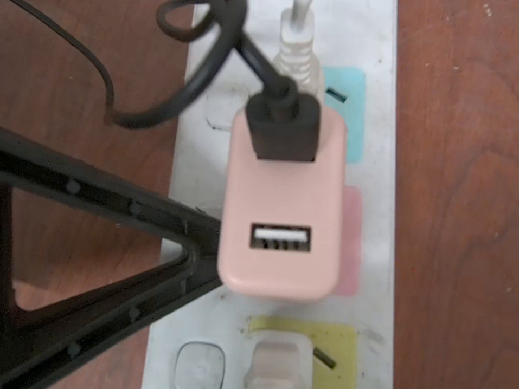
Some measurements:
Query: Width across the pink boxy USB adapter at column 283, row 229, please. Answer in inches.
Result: Probably around 1.0 inches.
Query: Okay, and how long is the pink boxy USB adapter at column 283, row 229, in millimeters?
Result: Looks like 35 millimeters.
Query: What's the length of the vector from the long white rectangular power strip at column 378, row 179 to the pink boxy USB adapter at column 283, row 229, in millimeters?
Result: It's about 62 millimeters.
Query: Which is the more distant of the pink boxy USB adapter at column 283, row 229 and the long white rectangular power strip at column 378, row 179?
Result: The long white rectangular power strip is more distant.
